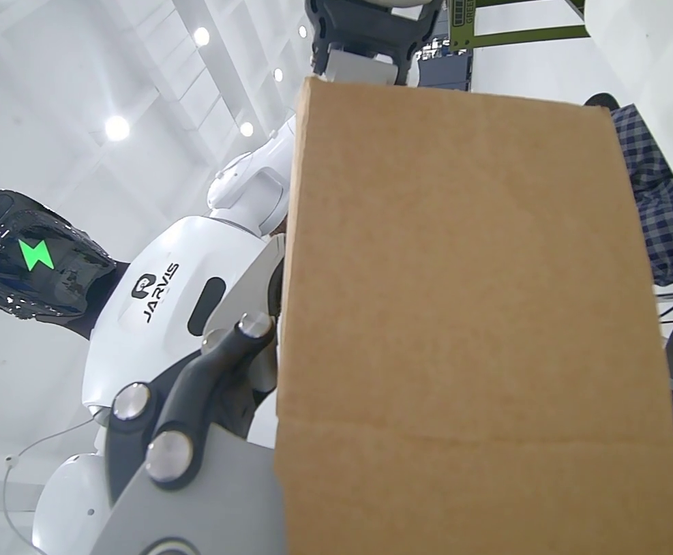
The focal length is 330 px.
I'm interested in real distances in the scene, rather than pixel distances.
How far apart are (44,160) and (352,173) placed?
4503 millimetres

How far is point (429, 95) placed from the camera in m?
0.07

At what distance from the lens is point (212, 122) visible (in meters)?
4.44

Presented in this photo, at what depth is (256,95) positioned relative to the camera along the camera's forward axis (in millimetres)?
5052

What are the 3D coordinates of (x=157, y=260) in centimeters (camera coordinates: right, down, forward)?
(-21.5, -1.9, 37.4)

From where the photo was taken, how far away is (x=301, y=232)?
0.204 feet

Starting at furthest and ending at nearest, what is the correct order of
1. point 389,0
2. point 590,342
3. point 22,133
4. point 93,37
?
point 93,37 > point 22,133 > point 389,0 > point 590,342

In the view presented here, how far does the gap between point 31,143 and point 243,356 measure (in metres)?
4.49

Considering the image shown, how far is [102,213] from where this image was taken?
3.61 metres

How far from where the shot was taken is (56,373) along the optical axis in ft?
10.93

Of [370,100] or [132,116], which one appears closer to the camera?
[370,100]

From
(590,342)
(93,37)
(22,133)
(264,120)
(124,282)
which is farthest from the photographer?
(264,120)

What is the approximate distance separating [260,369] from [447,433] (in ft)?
0.15

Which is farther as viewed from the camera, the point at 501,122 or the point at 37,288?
the point at 37,288

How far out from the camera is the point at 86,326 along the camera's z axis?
46.5cm

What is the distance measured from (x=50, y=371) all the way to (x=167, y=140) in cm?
312.8

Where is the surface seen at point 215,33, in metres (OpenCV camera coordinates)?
(-1.690, -3.400, 3.946)

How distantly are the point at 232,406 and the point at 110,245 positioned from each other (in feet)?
15.11

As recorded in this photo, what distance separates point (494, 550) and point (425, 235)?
0.161 ft

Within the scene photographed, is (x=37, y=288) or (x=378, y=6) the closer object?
(x=378, y=6)

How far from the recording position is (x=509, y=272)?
0.201ft

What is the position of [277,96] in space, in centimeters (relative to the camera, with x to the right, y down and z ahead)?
(-105.2, -325.6, 542.4)

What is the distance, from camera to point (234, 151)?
15.846 ft
